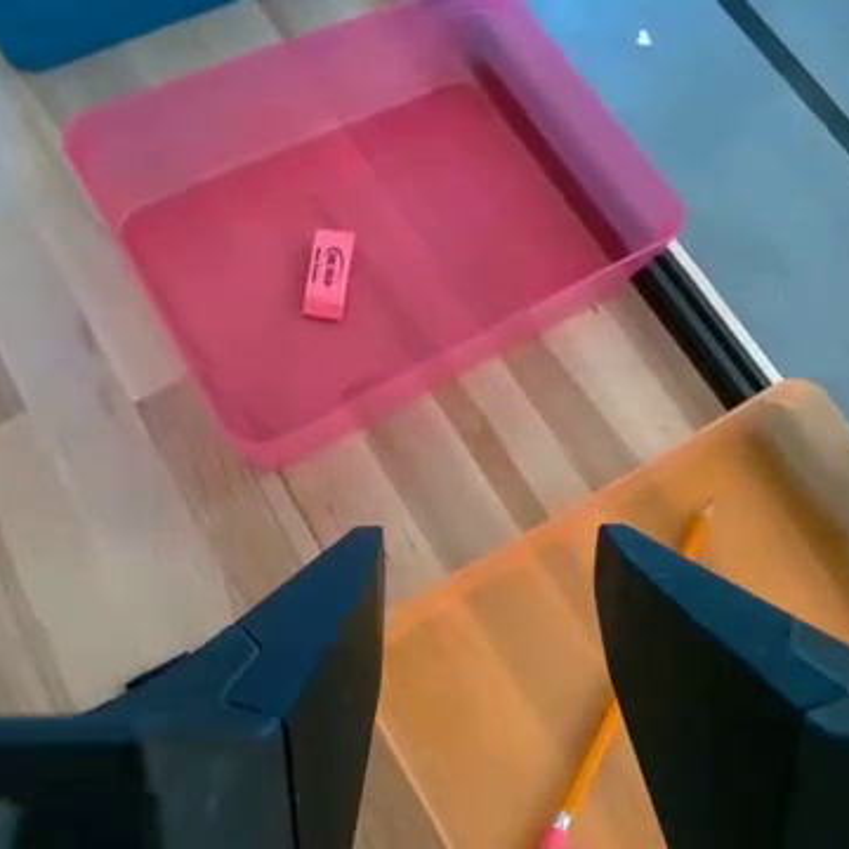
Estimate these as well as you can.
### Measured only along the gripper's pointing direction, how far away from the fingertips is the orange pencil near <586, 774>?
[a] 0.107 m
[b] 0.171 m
[b]

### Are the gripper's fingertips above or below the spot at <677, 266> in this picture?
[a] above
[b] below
[b]

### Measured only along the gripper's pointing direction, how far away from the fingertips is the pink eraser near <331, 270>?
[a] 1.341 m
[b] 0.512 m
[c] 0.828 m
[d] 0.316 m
[d]

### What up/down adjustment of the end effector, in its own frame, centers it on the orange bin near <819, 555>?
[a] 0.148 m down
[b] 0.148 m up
[a]

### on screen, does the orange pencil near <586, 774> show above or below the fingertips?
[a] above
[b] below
[b]

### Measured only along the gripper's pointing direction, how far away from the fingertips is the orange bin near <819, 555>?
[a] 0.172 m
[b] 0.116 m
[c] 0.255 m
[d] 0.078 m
[c]

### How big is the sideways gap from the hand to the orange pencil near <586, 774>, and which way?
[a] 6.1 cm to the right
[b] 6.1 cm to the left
[a]

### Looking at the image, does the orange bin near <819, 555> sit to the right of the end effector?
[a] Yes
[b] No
[a]

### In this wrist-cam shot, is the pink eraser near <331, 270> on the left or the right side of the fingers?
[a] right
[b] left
[b]

